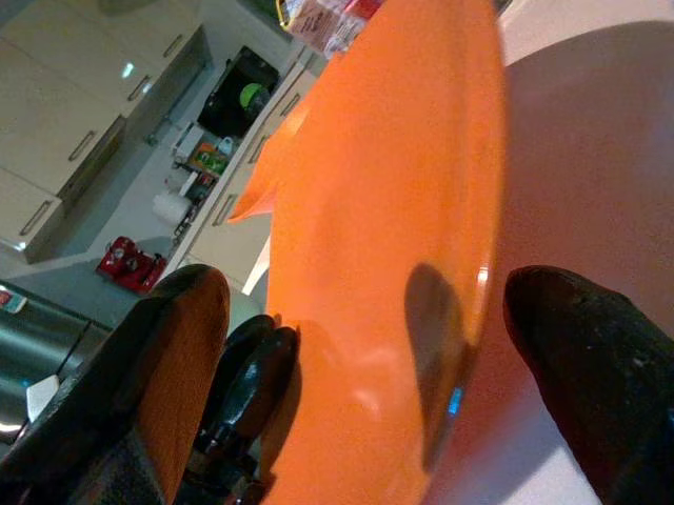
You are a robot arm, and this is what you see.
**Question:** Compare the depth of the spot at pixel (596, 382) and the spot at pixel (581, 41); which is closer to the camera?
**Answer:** spot at pixel (596, 382)

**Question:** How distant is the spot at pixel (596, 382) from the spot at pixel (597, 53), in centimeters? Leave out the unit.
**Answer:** 15

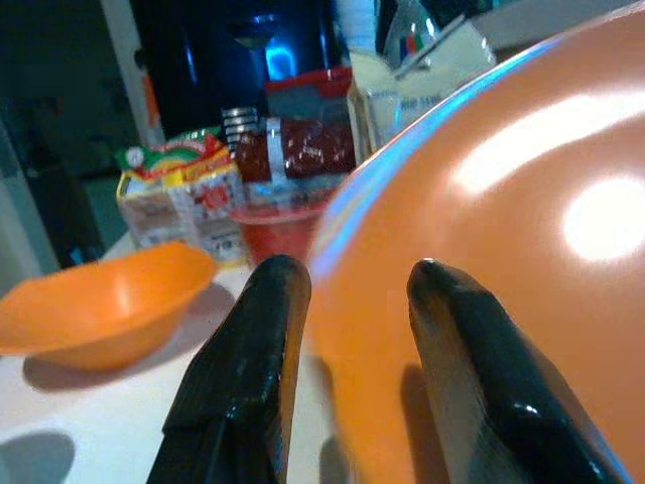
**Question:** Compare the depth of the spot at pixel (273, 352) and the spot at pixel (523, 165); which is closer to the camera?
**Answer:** spot at pixel (273, 352)

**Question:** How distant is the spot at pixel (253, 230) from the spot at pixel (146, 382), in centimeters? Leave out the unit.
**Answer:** 17

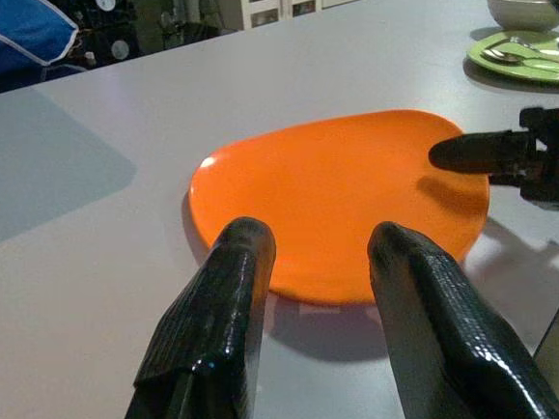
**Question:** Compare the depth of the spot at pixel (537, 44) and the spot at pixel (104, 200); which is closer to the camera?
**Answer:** spot at pixel (104, 200)

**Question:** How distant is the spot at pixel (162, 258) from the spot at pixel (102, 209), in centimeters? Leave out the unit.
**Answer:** 9

